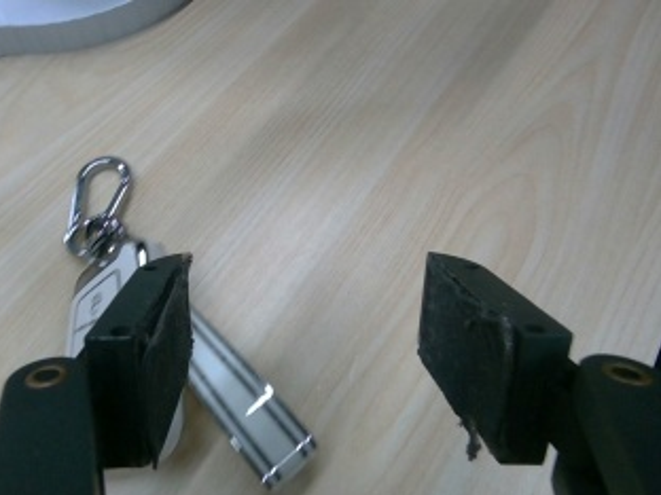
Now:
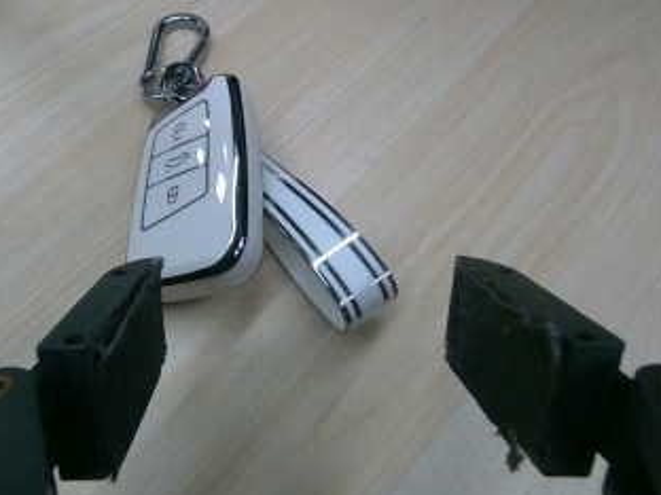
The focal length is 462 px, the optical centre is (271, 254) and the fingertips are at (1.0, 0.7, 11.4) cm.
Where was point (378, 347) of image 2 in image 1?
[314, 493]
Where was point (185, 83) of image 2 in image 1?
[107, 236]
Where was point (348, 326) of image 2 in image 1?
out of view
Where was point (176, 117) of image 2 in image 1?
[95, 286]
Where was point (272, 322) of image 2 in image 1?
[209, 477]
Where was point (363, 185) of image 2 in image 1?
[289, 315]
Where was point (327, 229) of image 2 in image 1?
[243, 391]
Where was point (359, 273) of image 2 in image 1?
[279, 443]
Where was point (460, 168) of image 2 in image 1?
[385, 281]
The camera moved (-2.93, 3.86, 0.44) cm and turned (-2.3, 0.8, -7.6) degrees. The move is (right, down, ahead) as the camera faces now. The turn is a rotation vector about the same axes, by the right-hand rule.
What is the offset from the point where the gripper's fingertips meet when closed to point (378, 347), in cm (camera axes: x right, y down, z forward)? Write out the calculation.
Match in image 1: (314, 493)
Lens distortion: small
Corrected for the turn = (314, 493) rotated by (2.3, -0.8, 7.6) degrees = (277, 473)
Shift in y = 473 - 347 = 126 px
Pixels from centre = 473 - 254 = 219 px
Depth = (focal length × move down - pixels from centre × move ahead) / shift = (462 × 3.86 - 219 × 0.44) / 126 = (1783.32 - 96.36) / 126 = 1686.96 / 126 = 13.4 cm
Right of the camera = (x - centre x) × depth / focal length = (378 - 271) × 13.4 / 462 = 3.1 cm
Down from the camera = (y - centre y) × depth / focal length = (347 - 254) × 13.4 / 462 = 2.7 cm
From the fingertips = (right, down, depth) - fingertips = (3.1, 2.7, 13.4) - (1.0, 0.7, 11.4) = (2.1, 2.0, 2.0) cm
Between the fingers? no
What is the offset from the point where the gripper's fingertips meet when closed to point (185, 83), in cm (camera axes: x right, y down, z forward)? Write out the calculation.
Match in image 1: (107, 236)
Lens distortion: small
Corrected for the turn = (107, 236) rotated by (2.3, -0.8, 7.6) degrees = (104, 195)
Shift in y = 195 - 83 = 112 px
Pixels from centre = 195 - 254 = -59 px
Depth = (focal length × move down - pixels from centre × move ahead) / shift = (462 × 3.86 - (-59) × 0.44) / 112 = (1783.32 - (-25.96)) / 112 = 1809.28 / 112 = 16.2 cm
Right of the camera = (x - centre x) × depth / focal length = (185 - 271) × 16.2 / 462 = -3.0 cm
Down from the camera = (y - centre y) × depth / focal length = (83 - 254) × 16.2 / 462 = -6.0 cm
From the fingertips = (right, down, depth) - fingertips = (-3.0, -6.0, 16.2) - (1.0, 0.7, 11.4) = (-4.0, -6.7, 4.8) cm
Between the fingers? no
